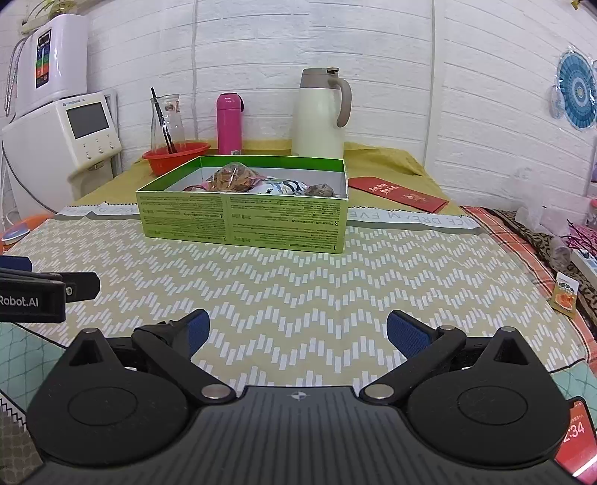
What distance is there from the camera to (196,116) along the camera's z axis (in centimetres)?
71.2

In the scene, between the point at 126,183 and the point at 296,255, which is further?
the point at 126,183

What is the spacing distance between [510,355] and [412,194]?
50.6 centimetres

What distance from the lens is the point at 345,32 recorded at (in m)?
0.578

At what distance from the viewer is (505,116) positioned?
2.059 feet

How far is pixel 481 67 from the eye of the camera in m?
0.567

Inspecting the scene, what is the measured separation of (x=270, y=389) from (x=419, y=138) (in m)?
0.808

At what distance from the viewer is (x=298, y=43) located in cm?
60.4

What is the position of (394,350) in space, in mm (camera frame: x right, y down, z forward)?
(77, 87, 205)

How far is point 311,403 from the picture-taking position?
0.052 m

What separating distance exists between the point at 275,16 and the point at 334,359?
2.597 feet

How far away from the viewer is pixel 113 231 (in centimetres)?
37.5

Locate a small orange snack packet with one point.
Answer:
(565, 295)

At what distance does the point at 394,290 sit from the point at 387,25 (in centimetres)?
71.0

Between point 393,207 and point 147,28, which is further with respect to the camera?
point 147,28

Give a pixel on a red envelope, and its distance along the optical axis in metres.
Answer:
(397, 192), 0.541 metres

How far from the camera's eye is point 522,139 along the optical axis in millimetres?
650

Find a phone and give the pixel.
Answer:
(576,436)

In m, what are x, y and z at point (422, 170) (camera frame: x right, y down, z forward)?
(0.353, -0.208, 0.730)

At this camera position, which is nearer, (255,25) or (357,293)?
(357,293)
